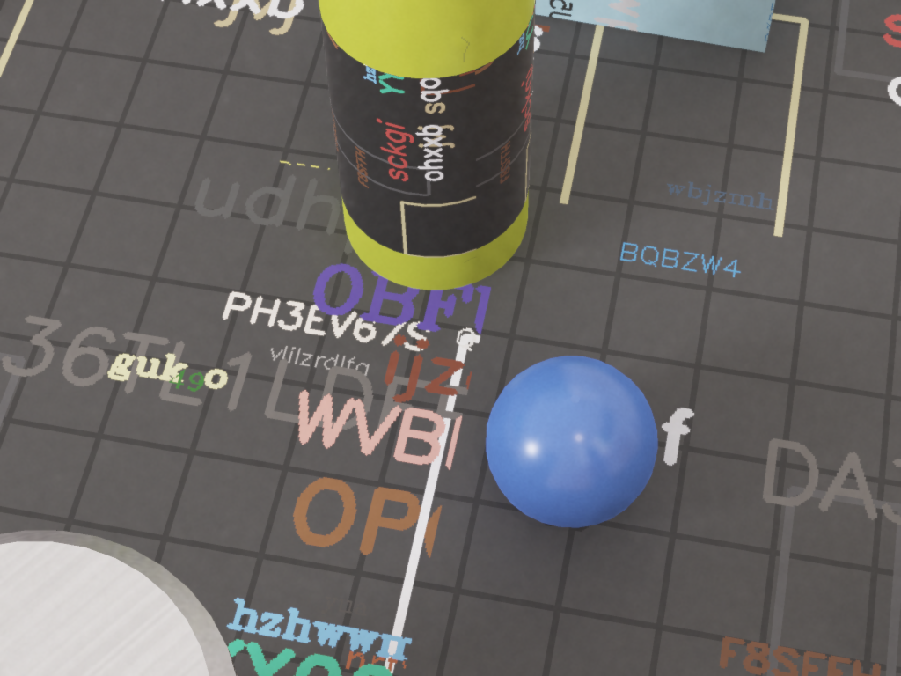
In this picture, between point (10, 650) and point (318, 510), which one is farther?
point (318, 510)

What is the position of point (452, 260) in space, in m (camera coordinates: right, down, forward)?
(0.001, -0.020, 0.442)

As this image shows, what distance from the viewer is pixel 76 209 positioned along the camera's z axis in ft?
1.54

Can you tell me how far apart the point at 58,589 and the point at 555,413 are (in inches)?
5.27

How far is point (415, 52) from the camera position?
37.4 centimetres

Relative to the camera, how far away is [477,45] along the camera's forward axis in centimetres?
37.7

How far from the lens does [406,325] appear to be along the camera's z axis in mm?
448

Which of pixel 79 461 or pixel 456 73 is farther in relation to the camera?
pixel 79 461

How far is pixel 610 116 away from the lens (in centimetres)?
48.2

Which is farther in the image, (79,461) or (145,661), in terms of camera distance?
(79,461)

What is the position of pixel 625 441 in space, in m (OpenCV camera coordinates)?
(0.039, 0.023, 0.390)

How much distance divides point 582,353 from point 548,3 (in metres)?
0.11

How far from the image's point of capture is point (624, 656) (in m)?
0.40

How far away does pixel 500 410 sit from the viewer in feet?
1.31

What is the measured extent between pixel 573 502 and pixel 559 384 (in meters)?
0.03

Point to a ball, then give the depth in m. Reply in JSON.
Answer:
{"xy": [571, 442], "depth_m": 0.386}

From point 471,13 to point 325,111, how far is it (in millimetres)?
123

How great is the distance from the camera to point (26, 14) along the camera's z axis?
50.6cm
